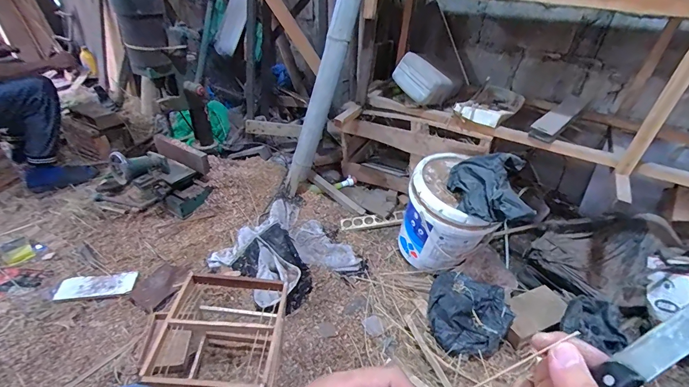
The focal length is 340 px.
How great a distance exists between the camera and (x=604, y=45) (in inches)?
51.75

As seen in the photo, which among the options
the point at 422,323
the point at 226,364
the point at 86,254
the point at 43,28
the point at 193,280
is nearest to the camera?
the point at 193,280

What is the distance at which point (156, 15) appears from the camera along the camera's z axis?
3.646 ft

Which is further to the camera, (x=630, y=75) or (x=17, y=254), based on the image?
(x=630, y=75)

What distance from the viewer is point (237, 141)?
1653mm

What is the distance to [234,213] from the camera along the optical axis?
1.317m

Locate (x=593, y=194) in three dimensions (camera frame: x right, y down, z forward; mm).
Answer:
(1078, 3, 1474)

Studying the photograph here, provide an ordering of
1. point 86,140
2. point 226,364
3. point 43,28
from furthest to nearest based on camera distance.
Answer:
point 43,28, point 86,140, point 226,364

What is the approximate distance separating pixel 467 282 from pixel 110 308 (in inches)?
42.86

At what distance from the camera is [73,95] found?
208.3cm

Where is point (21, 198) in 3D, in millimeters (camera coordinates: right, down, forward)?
(-1280, 21, 1349)

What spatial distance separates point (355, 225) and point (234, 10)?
5.855 feet

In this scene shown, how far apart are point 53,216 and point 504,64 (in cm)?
195.8

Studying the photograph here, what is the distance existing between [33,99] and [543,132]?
1783 mm

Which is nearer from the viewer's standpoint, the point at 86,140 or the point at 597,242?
the point at 597,242

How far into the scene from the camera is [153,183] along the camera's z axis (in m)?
1.222

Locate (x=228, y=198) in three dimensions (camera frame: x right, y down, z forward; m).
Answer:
(-0.455, 0.021, 1.333)

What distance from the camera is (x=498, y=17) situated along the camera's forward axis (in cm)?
145.0

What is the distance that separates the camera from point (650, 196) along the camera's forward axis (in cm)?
131.6

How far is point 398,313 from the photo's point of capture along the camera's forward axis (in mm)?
1046

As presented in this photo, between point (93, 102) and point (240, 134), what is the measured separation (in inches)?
39.90

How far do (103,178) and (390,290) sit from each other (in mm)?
1269

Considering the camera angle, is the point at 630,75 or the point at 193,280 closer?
the point at 193,280
